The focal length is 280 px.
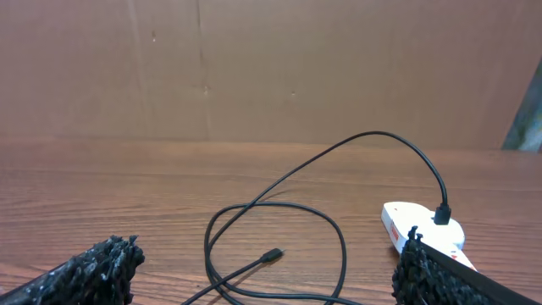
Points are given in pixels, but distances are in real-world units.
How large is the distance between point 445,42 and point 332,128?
0.881 feet

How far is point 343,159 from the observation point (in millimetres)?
560

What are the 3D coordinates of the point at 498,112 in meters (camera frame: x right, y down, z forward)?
(0.484, -0.083, 0.574)

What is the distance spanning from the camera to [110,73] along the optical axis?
23.58 inches

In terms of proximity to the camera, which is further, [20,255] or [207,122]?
[207,122]

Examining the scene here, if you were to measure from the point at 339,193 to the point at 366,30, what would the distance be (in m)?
0.319

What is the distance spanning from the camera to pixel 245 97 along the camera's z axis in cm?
60.0

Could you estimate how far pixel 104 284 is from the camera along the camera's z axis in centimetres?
7.8

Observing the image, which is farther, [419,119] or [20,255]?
[419,119]

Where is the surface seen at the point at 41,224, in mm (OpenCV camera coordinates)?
(-318, 101, 380)

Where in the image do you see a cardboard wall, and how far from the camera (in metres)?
(254, 68), 0.574 metres

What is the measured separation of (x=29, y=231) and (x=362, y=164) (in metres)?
0.543

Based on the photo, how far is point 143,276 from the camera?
30.3cm

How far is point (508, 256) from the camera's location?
0.331 meters

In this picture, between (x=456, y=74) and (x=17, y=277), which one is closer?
(x=17, y=277)

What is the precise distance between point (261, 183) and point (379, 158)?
0.263 meters

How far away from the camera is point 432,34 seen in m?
0.520

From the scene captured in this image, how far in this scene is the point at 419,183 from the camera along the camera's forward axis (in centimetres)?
48.0
